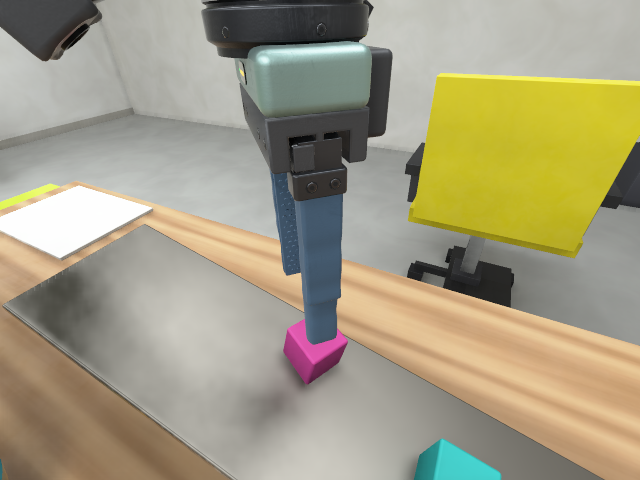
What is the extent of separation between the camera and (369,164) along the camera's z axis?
2.808 meters

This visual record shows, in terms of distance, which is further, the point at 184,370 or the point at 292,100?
the point at 184,370

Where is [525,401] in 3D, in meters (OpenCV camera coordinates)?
(0.226, 0.177, 0.344)

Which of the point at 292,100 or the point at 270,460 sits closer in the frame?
the point at 292,100

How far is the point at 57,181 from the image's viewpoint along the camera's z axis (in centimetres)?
266.8

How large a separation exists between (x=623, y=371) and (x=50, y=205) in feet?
3.516

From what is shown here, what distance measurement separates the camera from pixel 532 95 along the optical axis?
78.4 centimetres

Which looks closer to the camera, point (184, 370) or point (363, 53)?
point (363, 53)

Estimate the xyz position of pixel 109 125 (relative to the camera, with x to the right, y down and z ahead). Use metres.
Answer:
(-2.747, -1.494, 4.086)

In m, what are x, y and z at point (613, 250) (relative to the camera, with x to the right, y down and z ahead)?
(1.620, 0.058, 1.729)

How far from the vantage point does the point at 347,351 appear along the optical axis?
0.264m

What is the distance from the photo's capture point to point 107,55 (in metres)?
4.076

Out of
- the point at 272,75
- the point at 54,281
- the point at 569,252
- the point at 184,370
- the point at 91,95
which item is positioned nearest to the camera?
the point at 272,75

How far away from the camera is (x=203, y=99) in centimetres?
384.8

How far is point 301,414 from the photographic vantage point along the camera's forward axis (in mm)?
221

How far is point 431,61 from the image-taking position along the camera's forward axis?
2562 millimetres

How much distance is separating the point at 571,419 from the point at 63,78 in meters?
5.192

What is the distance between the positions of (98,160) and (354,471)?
3708 mm

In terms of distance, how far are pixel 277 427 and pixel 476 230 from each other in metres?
0.999

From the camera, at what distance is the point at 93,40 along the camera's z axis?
3898mm

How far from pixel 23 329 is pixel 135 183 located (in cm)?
249.7

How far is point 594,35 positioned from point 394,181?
1568mm

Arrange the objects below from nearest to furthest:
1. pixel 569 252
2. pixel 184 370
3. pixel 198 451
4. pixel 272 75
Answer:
pixel 272 75
pixel 198 451
pixel 184 370
pixel 569 252
